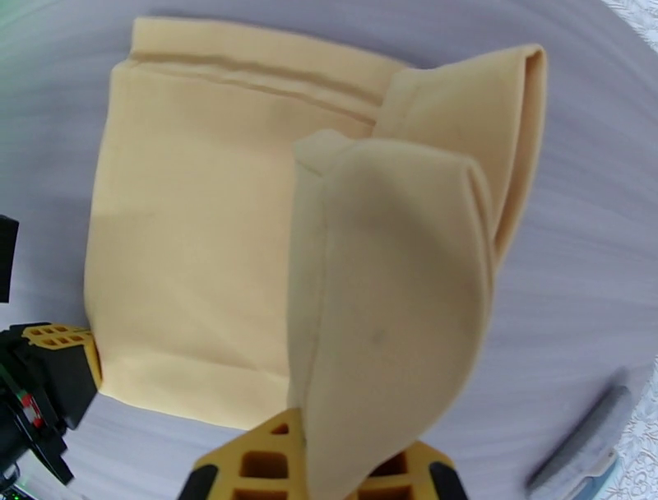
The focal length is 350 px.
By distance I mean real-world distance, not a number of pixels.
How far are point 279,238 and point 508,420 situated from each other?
0.237 meters

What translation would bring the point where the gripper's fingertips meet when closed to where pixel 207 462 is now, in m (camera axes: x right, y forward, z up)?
(-0.028, -0.030, 0.004)

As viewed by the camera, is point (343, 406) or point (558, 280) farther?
point (558, 280)

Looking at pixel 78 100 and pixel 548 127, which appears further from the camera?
pixel 548 127

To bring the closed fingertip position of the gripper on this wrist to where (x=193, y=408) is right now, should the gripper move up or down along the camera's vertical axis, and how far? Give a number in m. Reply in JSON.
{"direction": "down", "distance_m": 0.057}

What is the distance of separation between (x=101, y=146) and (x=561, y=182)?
32.1 centimetres

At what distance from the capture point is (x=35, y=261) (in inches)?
7.39

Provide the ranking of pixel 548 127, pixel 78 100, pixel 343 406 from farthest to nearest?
pixel 548 127 → pixel 78 100 → pixel 343 406

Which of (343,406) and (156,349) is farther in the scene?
(156,349)

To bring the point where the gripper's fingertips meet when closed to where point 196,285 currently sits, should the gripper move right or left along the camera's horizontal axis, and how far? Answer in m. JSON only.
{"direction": "left", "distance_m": 0.079}

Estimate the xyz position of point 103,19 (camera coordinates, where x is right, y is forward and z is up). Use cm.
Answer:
(-16.7, 16.3, 17.5)

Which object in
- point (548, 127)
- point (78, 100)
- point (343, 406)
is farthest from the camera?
point (548, 127)

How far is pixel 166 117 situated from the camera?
18.2 cm

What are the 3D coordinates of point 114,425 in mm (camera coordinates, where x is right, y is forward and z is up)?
(-173, 212, -140)

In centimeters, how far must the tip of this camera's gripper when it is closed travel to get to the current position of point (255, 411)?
14.2

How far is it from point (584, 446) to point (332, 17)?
42.4cm

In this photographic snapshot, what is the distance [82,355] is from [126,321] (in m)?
0.040

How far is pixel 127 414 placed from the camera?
8.30 inches

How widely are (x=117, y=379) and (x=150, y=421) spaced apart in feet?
0.149

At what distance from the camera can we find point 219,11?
0.565ft

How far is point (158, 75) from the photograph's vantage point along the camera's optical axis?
176 millimetres

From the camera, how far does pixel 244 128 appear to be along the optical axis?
18.7cm

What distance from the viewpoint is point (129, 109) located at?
17.8 centimetres

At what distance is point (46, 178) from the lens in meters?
0.179

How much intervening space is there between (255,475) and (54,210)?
0.228 metres

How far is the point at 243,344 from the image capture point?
20.3 centimetres

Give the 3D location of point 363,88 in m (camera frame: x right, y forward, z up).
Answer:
(0.022, 0.185, 0.096)
